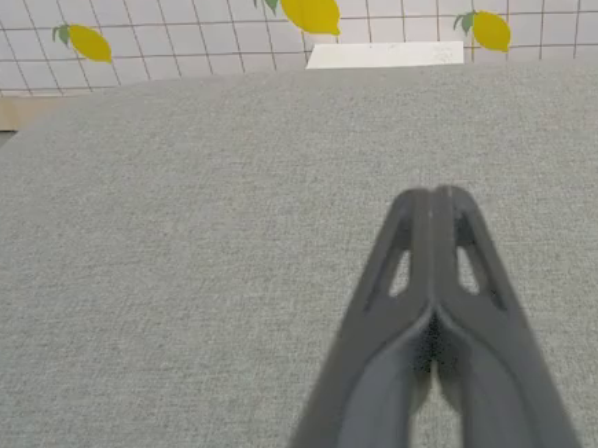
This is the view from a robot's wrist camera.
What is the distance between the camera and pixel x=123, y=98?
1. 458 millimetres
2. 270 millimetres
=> 1
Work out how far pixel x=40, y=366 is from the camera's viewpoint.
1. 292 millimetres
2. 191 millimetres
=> 1
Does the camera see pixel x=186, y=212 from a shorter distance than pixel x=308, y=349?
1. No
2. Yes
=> 1
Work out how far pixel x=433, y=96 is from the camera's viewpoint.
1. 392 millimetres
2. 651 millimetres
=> 1
